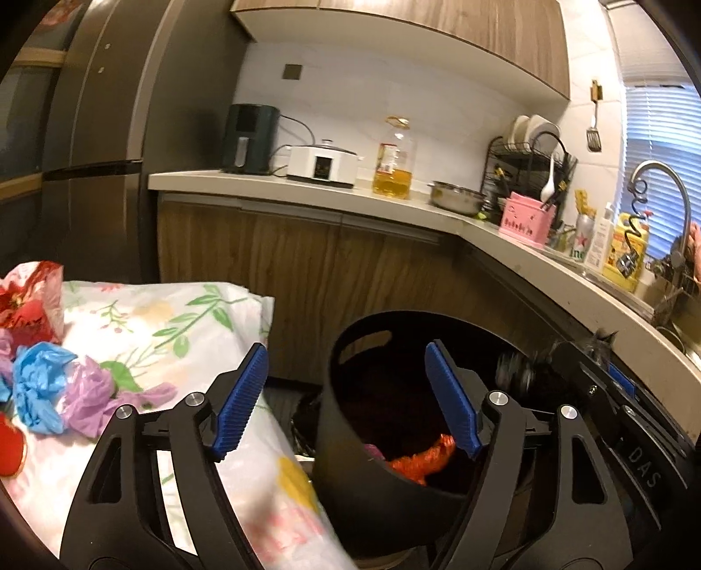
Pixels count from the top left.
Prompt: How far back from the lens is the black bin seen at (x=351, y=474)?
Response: The black bin seen at (x=351, y=474) sits about 13.9 cm away.

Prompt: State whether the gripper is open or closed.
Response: The gripper is open.

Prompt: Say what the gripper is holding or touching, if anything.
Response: The gripper isn't holding anything.

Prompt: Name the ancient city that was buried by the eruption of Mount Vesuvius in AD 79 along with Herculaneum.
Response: Pompeii

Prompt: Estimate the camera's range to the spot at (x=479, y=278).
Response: Its depth is about 61.3 cm.

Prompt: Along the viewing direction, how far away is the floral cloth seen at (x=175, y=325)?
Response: Around 30.4 cm.

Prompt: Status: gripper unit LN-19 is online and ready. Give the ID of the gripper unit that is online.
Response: The gripper unit that is online is LN-19.

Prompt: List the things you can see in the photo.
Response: There is a large black bin, a table with a floral cloth, crumpled plastic bags, a fridge, a bottle of yellow oil, a white cooker, a metal pan, a dish rack, a pink basket and a tap.

